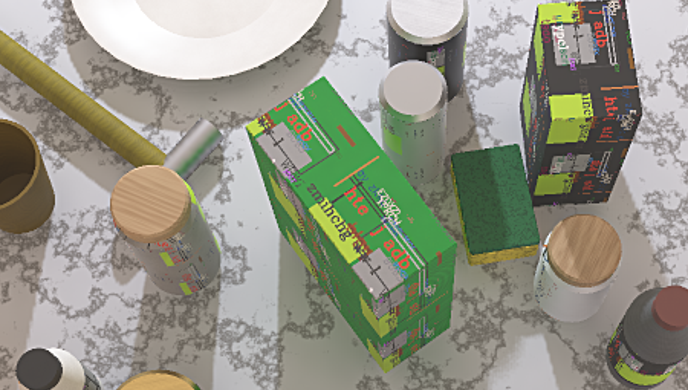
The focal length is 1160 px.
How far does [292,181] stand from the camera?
78.3 centimetres

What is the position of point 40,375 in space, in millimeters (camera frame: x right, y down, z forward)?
(-218, 130, 849)

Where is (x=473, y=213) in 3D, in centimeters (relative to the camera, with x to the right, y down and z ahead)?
(10.6, 1.5, 95.0)

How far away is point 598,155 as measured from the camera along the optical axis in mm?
888

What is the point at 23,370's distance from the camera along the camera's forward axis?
0.851m

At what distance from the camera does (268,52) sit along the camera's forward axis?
3.388ft

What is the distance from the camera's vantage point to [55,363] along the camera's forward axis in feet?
2.795

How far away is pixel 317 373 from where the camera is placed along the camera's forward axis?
37.13 inches

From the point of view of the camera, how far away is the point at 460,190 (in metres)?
0.958

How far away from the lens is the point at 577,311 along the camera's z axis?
909 millimetres

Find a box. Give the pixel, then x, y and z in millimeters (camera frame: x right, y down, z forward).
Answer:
[578,101], at (169, -67, 830)

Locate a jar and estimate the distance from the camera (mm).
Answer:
(577, 268), 852 mm
